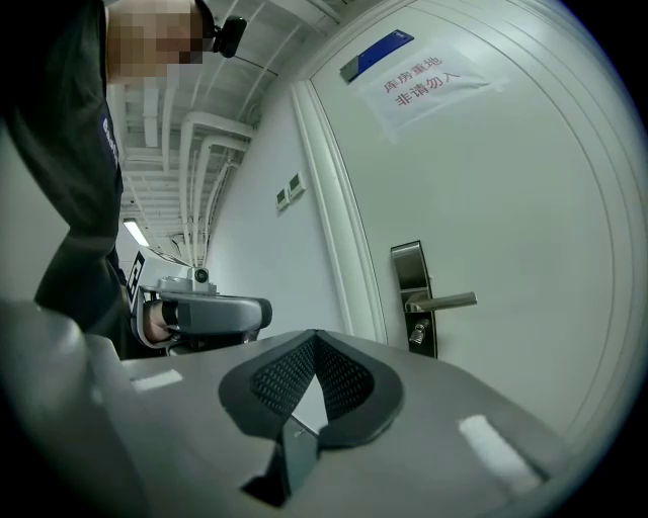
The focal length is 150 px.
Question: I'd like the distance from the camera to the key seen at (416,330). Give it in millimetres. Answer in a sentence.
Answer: In this image, the depth of the key seen at (416,330) is roughly 307 mm.

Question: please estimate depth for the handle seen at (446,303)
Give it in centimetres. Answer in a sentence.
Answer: The z-distance from the camera to the handle seen at (446,303) is 22.4 cm.

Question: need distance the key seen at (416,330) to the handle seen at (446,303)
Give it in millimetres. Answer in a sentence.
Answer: A string stretched from the key seen at (416,330) to the handle seen at (446,303) would measure 122 mm.

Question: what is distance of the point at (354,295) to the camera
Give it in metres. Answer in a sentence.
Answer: The estimated depth of the point at (354,295) from the camera is 0.418 m.

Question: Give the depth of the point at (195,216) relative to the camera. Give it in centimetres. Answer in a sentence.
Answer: Along the camera's viewing axis, the point at (195,216) is 166.3 cm out.

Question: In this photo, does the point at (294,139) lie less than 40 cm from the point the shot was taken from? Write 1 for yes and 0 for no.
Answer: 0

